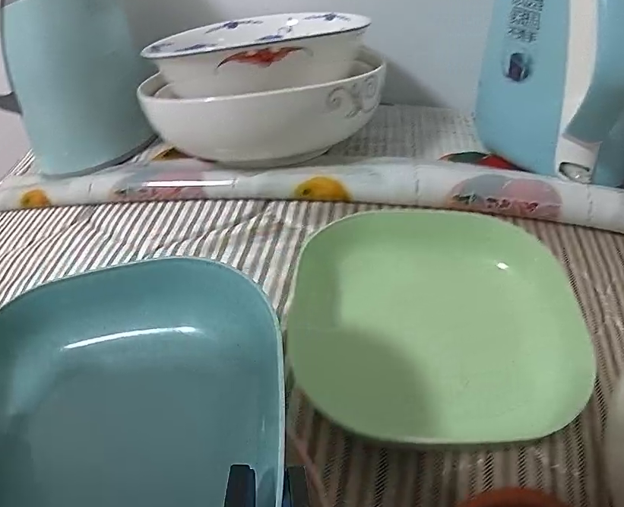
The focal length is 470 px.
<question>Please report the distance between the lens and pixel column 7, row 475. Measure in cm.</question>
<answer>13.5</answer>
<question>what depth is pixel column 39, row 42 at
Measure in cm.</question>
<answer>32.2</answer>
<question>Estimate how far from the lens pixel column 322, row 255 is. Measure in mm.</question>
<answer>254</answer>
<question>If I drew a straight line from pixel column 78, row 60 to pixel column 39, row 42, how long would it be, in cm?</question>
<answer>4.0</answer>
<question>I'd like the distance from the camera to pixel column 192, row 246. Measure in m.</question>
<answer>0.302</answer>
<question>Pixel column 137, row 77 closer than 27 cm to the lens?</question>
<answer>No</answer>
